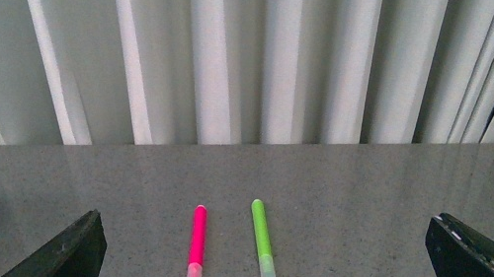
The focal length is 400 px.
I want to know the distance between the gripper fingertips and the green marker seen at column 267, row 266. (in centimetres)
34.1
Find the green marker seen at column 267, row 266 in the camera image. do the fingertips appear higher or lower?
higher
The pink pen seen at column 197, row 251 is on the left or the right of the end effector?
left
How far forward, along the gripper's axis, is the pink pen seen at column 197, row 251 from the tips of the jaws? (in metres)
0.238
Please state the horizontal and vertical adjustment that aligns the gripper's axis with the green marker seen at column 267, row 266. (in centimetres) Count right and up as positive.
(3.4, -26.1)
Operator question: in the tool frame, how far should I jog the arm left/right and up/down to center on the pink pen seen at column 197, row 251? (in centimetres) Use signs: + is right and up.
(-4.2, -26.1)
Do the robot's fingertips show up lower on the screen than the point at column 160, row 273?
no
